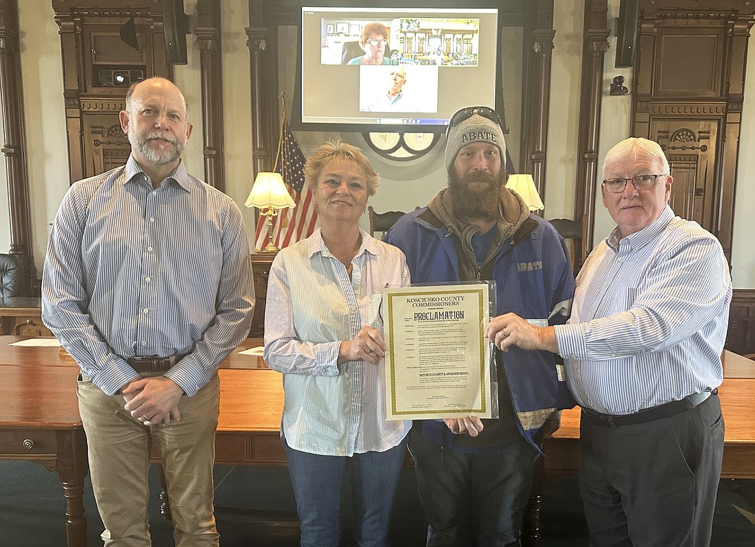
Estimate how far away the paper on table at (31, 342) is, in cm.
329.1
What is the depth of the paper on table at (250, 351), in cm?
312.9
